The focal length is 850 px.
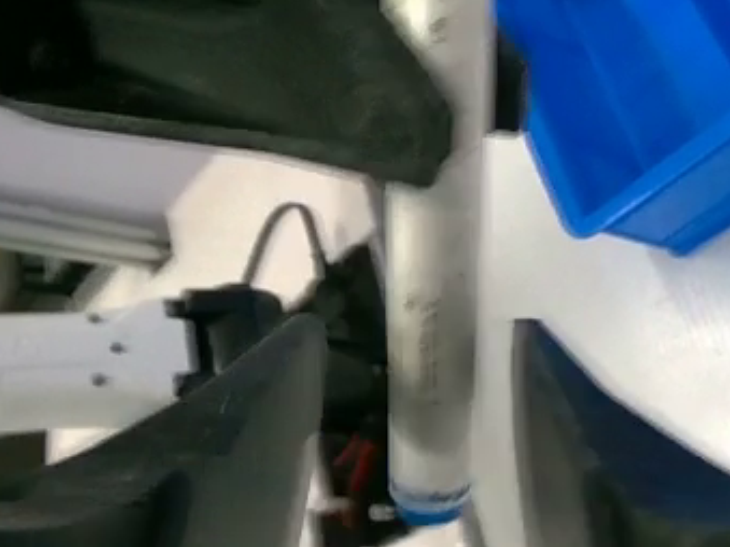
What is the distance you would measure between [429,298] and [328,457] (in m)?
0.501

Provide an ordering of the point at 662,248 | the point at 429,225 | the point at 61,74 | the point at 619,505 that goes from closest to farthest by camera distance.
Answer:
the point at 619,505 < the point at 429,225 < the point at 61,74 < the point at 662,248

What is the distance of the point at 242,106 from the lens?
0.135m

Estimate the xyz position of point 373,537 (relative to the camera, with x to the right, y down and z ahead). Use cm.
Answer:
(0.7, 17.2, 56.2)

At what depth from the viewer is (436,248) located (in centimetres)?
12.5

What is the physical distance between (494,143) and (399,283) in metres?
0.421

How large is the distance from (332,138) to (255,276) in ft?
2.015

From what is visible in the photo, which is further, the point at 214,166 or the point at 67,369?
the point at 214,166

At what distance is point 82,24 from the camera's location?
147 millimetres

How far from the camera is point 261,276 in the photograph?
0.727m

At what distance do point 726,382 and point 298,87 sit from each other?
326mm

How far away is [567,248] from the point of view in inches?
18.72

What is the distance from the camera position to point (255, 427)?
103 mm

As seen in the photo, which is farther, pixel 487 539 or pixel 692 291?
pixel 487 539

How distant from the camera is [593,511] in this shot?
0.067m

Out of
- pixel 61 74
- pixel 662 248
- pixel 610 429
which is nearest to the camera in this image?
pixel 610 429

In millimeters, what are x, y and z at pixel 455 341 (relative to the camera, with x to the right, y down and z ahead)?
(14, 10, 132)

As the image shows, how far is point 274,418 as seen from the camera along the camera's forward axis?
114mm

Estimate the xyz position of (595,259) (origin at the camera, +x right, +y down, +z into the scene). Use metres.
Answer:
(0.127, -0.008, 0.459)

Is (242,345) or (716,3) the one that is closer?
(716,3)

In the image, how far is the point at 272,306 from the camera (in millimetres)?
513

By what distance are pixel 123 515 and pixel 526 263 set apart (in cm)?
44.7

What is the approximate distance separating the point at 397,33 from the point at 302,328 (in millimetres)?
50
